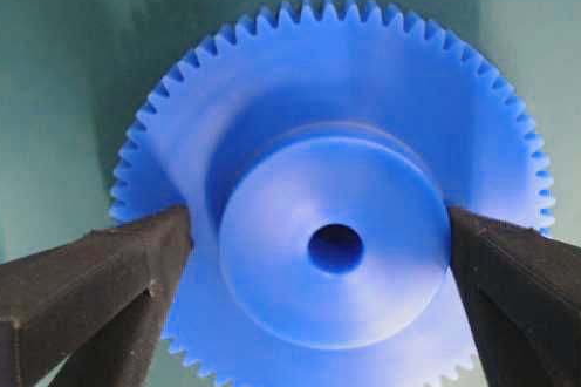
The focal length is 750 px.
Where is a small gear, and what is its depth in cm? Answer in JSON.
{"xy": [330, 226], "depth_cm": 17.3}
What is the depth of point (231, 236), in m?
0.16
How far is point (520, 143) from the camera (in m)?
0.17
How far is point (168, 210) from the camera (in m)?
0.16
